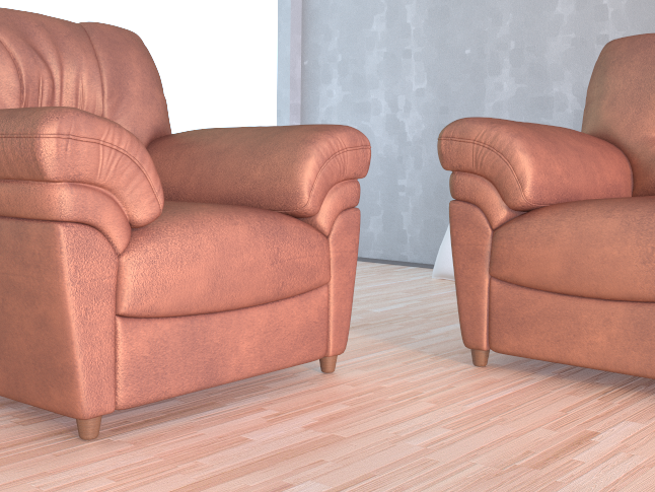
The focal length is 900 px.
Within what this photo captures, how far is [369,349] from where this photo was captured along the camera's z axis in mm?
2564

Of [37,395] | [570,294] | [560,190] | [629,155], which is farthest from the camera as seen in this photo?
[629,155]

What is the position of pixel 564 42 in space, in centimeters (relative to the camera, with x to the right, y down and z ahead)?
(106, -91, 395)

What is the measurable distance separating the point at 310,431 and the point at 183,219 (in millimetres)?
502

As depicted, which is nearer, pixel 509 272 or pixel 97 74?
pixel 509 272

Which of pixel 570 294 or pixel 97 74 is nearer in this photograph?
pixel 570 294

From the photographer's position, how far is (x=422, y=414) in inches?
75.4

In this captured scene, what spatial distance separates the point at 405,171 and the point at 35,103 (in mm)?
2551

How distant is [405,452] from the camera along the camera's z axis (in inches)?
65.6

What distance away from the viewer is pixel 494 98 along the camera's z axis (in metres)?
4.21

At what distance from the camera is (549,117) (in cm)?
403

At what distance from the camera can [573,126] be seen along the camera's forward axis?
13.0 feet

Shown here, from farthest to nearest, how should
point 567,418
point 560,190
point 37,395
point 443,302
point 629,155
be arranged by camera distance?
point 443,302 > point 629,155 > point 560,190 > point 567,418 > point 37,395

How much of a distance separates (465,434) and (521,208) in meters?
0.68

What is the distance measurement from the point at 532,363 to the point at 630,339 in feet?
1.28

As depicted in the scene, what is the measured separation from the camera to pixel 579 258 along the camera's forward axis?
6.86ft

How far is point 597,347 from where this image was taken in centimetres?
210

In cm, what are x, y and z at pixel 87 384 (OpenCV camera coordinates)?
(-44, 25, 169)

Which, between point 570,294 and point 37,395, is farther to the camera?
point 570,294

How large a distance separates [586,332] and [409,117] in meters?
2.57

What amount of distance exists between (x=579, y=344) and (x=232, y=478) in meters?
0.98

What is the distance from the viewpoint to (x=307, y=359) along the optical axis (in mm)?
2167

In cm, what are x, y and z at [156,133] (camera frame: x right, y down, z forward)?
(-48, -32, 257)
